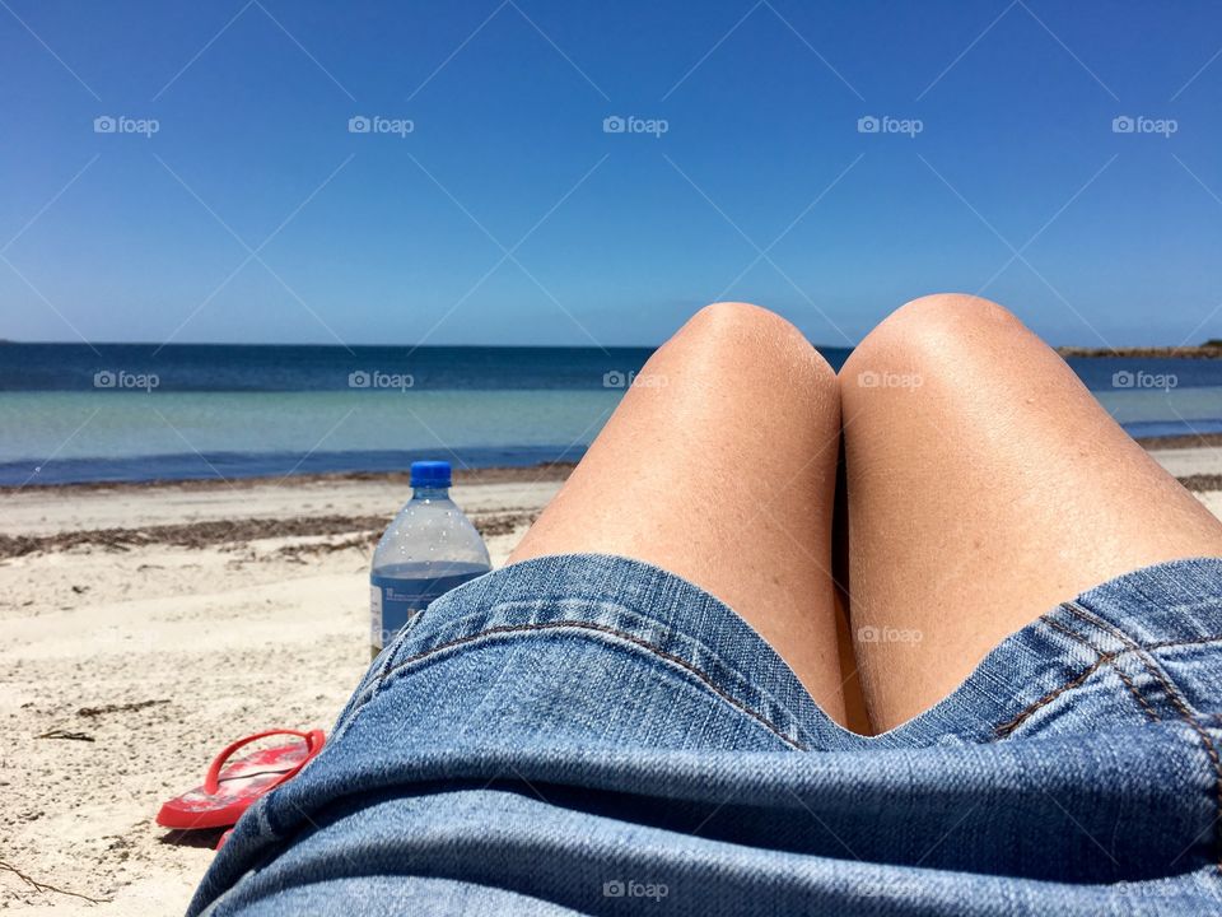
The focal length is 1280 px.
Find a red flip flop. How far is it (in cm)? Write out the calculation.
Position in the image: (239, 781)
Edges: (163, 827), (322, 731)
Apparent span = sqrt((322 - 163)^2 + (827 - 731)^2) = 186 px
Physical span: about 11.7 cm
Distance = focal length * physical span / apparent span = 1280 * 11.7 / 186 = 80.5 cm
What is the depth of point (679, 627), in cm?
48.4
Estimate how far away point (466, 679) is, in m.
0.46
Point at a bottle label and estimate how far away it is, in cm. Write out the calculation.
Position in the image: (393, 606)
Edges: (371, 643), (414, 580)
Apparent span = sqrt((414 - 371)^2 + (643 - 580)^2) = 76 px
Physical span: about 4.7 cm
Distance = focal length * physical span / apparent span = 1280 * 4.7 / 76 = 79.2 cm
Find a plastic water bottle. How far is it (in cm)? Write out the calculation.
Position in the image: (423, 553)
Edges: (374, 655), (448, 464)
Apparent span = sqrt((448 - 374)^2 + (655 - 464)^2) = 205 px
Physical span: about 16.9 cm
Distance = focal length * physical span / apparent span = 1280 * 16.9 / 205 = 105.5 cm
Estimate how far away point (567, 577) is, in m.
0.49
